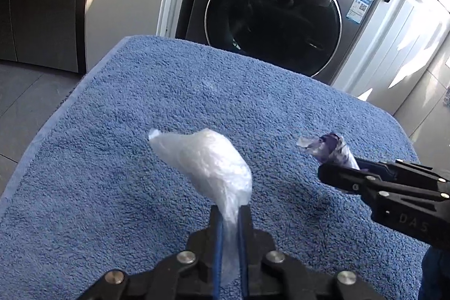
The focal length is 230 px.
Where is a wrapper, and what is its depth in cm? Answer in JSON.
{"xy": [329, 147], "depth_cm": 18.5}
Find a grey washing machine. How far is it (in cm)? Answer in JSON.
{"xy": [280, 1], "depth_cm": 63.8}
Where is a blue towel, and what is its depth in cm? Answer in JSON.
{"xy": [120, 130], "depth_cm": 20.8}
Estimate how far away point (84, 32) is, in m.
0.69
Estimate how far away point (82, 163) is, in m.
0.17
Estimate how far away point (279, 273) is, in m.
0.07
